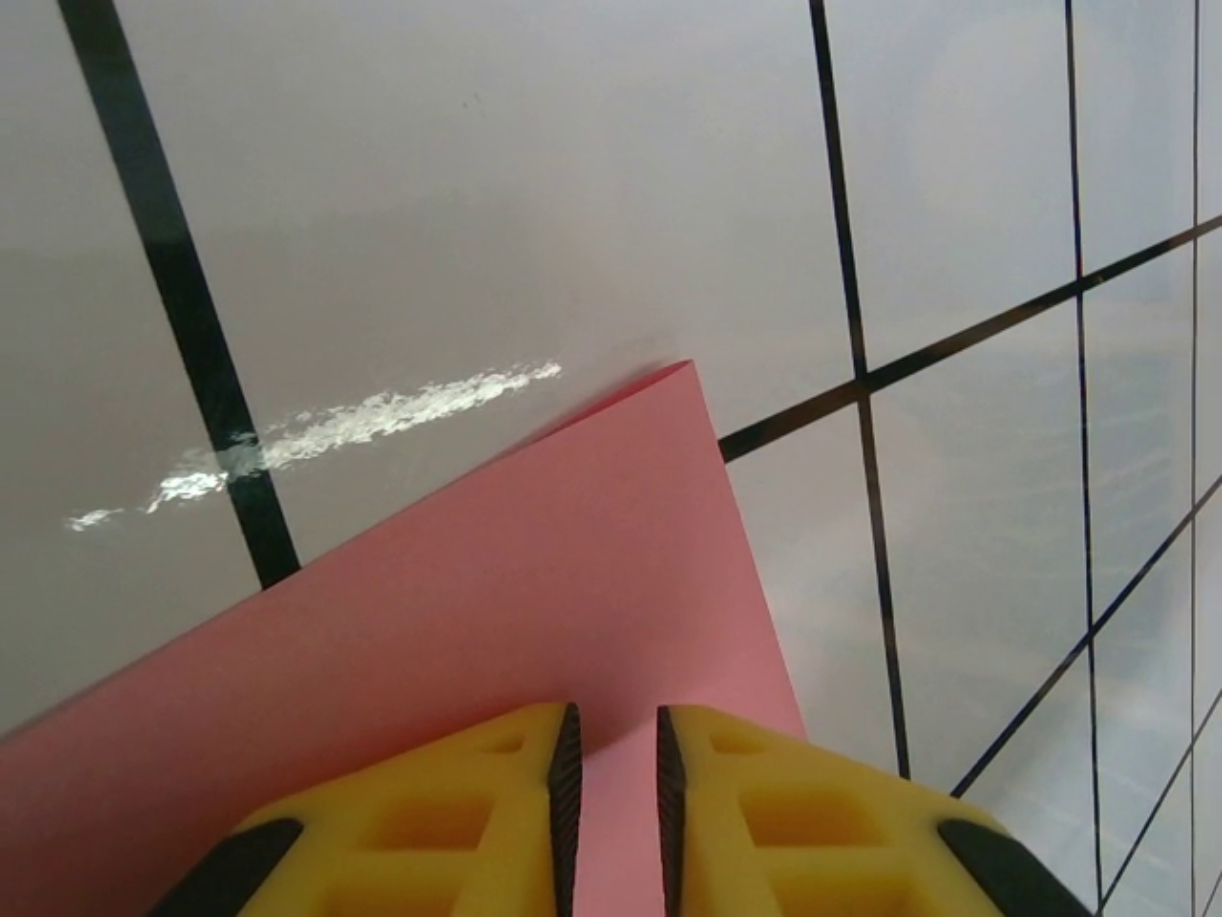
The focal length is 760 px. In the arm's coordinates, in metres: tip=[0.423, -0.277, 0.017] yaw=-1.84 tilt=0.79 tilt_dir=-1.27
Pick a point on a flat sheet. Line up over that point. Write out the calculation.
Flat sheet: pixel (480, 614)
Spot straight below the gripper: (596, 726)
Error right in the picture ≈ -0.016 m
Error up in the picture ≈ 0.017 m
Picture right, in the arm's axes = (cos(yaw), sin(yaw)) = (cos(-1.84), sin(-1.84)) = (-0.266, -0.964)
Picture up, in the arm's axes = (-sin(yaw), cos(yaw)) = (0.964, -0.266)
Move = error right * picture right + error up * picture up = -0.016 * (-0.266, -0.964) + 0.017 * (0.964, -0.266) = (0.021, 0.011) m
New position = tip + move = (0.423, -0.277) + (0.021, 0.011) = (0.444, -0.266) m
Length of the move = sqrt(0.021^2 + 0.011^2) = 0.024 m
Lined up before the move (within 0.02 m)? 0.024 >= 0.02, so no
